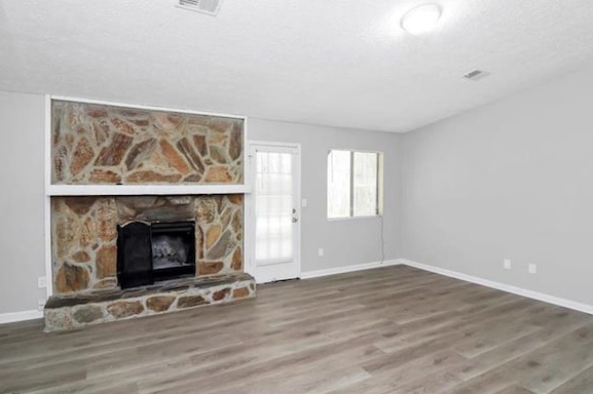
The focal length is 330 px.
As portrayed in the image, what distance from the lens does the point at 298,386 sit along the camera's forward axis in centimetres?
235

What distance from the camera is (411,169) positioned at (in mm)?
6128

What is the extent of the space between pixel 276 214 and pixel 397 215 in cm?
251

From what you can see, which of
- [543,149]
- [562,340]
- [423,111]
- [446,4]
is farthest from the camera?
[423,111]

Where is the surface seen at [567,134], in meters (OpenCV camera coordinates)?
(3.26, -0.75, 4.08)

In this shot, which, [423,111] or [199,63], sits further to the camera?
[423,111]

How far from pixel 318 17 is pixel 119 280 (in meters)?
3.57

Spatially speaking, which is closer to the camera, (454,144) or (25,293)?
(25,293)

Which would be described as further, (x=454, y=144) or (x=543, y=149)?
(x=454, y=144)

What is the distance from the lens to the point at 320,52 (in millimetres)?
3176

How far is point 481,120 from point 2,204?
6.18 metres

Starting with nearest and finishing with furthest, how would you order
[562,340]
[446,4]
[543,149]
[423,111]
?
1. [446,4]
2. [562,340]
3. [543,149]
4. [423,111]

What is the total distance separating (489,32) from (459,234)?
316 centimetres

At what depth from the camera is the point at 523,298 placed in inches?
172

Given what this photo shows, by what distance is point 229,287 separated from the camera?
410 centimetres

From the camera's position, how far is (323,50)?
3138mm

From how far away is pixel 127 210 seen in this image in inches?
156

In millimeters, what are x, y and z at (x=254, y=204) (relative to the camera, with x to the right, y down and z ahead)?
(-625, 113, 4809)

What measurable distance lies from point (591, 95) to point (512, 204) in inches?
59.8

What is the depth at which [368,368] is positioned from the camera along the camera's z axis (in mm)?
2587

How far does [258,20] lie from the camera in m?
2.61

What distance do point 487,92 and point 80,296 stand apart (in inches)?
222

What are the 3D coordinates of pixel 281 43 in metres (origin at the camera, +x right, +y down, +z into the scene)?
(-0.14, -1.39, 2.96)
